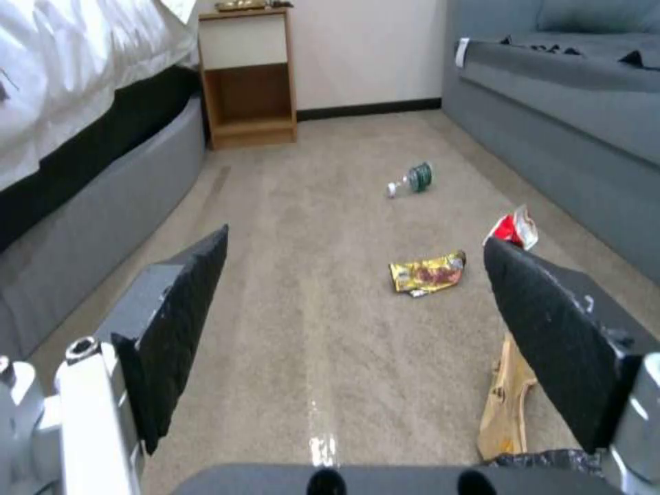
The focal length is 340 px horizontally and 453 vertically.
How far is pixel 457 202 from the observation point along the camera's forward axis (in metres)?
1.053

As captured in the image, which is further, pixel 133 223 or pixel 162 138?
pixel 162 138

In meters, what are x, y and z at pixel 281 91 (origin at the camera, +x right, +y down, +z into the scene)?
(-0.265, -0.606, 1.755)

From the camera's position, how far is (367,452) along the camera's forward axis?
0.488m

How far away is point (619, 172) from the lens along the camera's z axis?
0.773m

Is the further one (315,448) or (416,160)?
(416,160)

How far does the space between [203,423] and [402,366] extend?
1.122 ft

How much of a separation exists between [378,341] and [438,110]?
152.5cm

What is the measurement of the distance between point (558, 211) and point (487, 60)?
577 mm

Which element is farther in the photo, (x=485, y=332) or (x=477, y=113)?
(x=477, y=113)

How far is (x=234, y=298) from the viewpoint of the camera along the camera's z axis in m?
0.768

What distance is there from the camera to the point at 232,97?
5.780ft

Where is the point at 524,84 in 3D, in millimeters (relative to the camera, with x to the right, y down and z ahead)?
(623, -394, 1089)

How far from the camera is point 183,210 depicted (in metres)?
1.128

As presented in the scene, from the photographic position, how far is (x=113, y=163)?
0.887m

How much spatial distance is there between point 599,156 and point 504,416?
65.0cm

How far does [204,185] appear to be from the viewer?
127.2 centimetres

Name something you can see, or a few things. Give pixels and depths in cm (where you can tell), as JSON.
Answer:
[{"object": "gold wrapper", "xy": [428, 272], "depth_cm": 77.2}, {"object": "small clear bottle", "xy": [412, 180]}, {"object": "red-and-white packet", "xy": [513, 229], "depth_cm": 83.9}]
